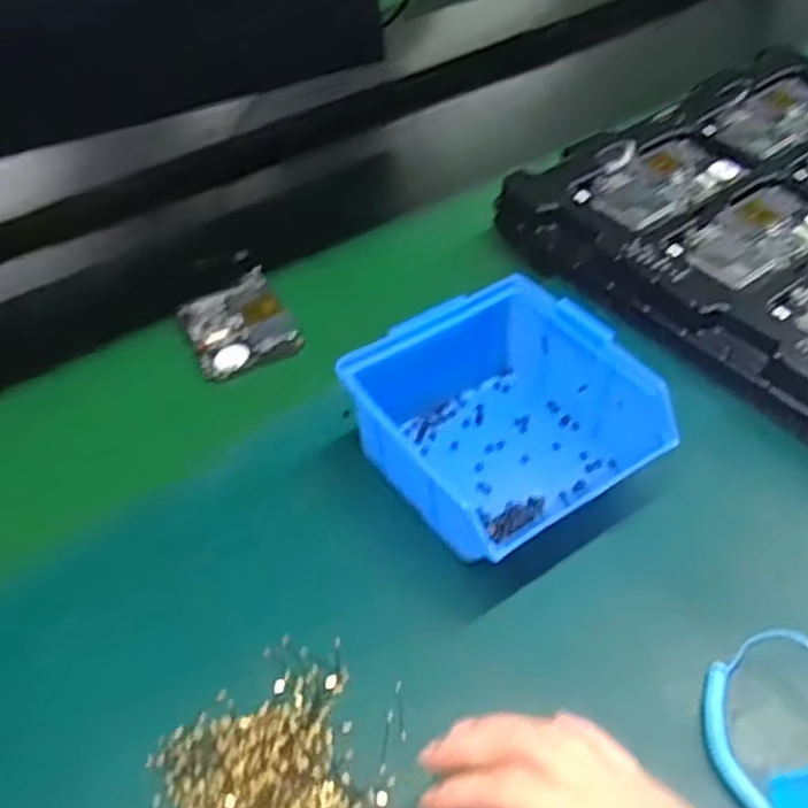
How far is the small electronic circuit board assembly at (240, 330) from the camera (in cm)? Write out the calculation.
Endpoints: (198, 365), (291, 315)
Actual span ≈ 7.0 cm
Span in pixels = √((291 − 198)² + (365 − 315)²) = 106 px
Focal length ≈ 830 px
Distance from the camera = focal length × actual span ÷ span in pixels = 830 × 7.0 ÷ 106 = 54.8 cm
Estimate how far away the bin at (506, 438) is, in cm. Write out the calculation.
Endpoints: (387, 479), (613, 331)
Actual span ≈ 14.3 cm
Span in pixels = √((613 − 387)² + (479 − 331)²) = 270 px
Distance from the camera = focal length × actual span ÷ span in pixels = 830 × 14.3 ÷ 270 = 44.0 cm
